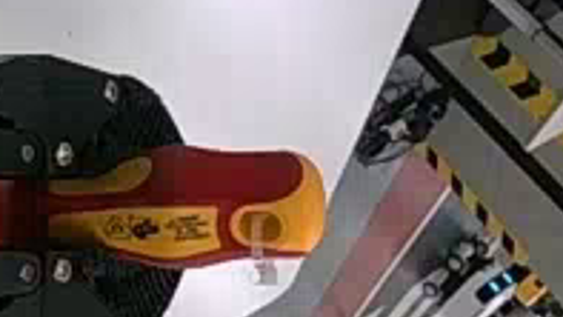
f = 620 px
How far is pixel (490,78) beyond pixel (210,24) as seen from the camera? Report lengths in cm. Answer: Around 219 cm.
What's the camera's distance to pixel (498,164)? Report lengths in cm. Answer: Around 272 cm.
Looking at this photo, is pixel (404,275) farther from the camera than pixel (558,252)? Answer: Yes.
Which lies at a shorter distance from the camera: pixel (270,67) or pixel (381,129)? Answer: Pixel (270,67).
What distance is there between pixel (498,164) and pixel (270,67)? Report lengths in cm. Answer: Around 244 cm.
How much distance lies between pixel (558,252) and pixel (404,275), point to point? Report lengths in cm. Answer: Around 341 cm.
